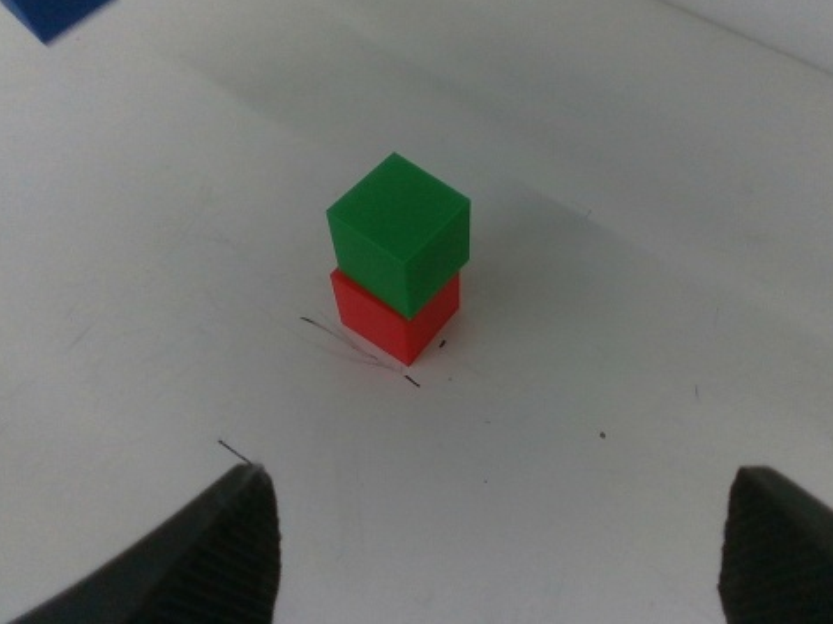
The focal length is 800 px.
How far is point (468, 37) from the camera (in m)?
0.61
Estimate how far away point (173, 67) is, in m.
0.60
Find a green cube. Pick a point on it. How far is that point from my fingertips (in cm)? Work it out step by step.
Where the fingertips would meet: at (499, 525), depth: about 11.9 cm
Green cube: at (401, 215), depth: about 37.5 cm
Ahead = object depth - fingertip depth = 37.5 - 11.9 = 25.6 cm
Right of the fingertips: about -3.0 cm
Down from the fingertips: about -7.7 cm
Distance = sqrt(ahead^2 + right^2 + down^2) = sqrt(25.6^2 + (-3.0)^2 + (-7.7)^2) = 26.9 cm
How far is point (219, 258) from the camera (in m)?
0.49
